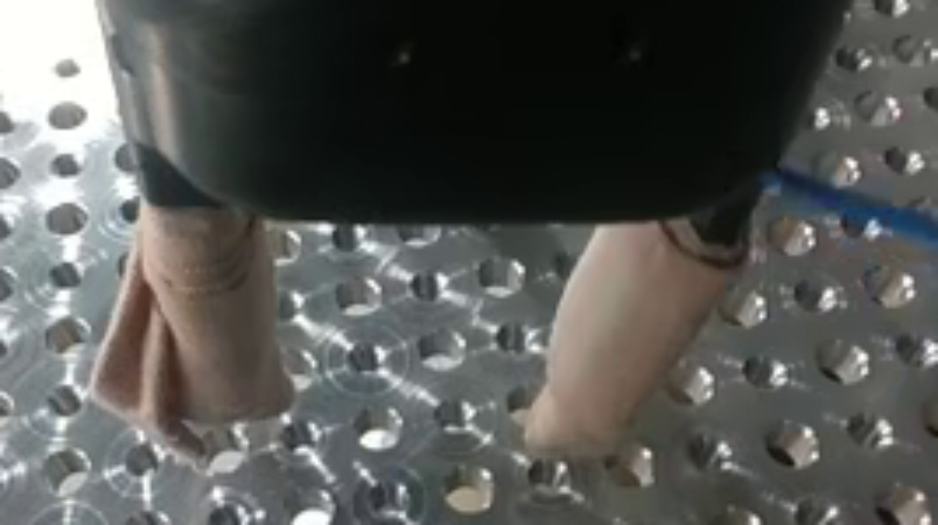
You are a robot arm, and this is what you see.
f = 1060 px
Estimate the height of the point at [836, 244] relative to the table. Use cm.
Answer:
0.0 centimeters
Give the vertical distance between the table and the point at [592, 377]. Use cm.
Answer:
4.3 centimeters
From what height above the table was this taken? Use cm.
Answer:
17.6 centimeters
